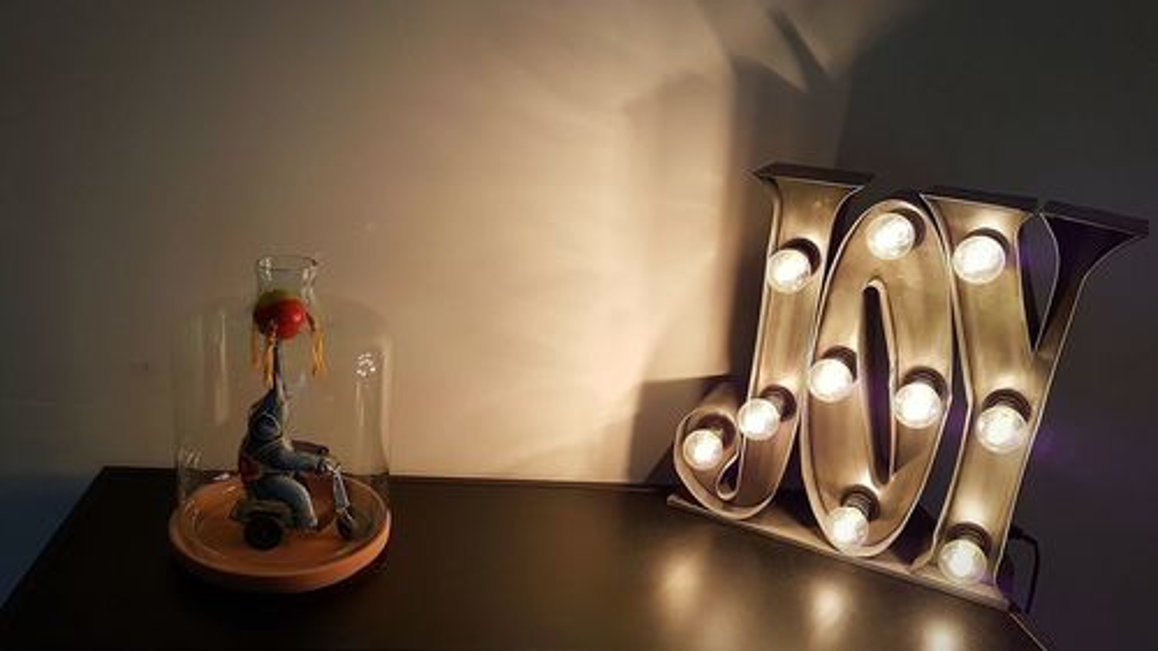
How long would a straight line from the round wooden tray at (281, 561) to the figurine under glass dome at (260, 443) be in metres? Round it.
Just about 0.09 metres.

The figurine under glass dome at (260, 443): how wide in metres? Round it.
The figurine under glass dome at (260, 443): about 0.17 metres.

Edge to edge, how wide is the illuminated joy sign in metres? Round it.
Probably around 0.33 metres.

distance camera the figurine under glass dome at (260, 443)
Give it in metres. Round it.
Looks like 1.08 metres.

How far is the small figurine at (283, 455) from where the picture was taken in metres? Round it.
1.08 metres or so.

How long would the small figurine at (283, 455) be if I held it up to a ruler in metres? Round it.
Roughly 0.19 metres at its longest.

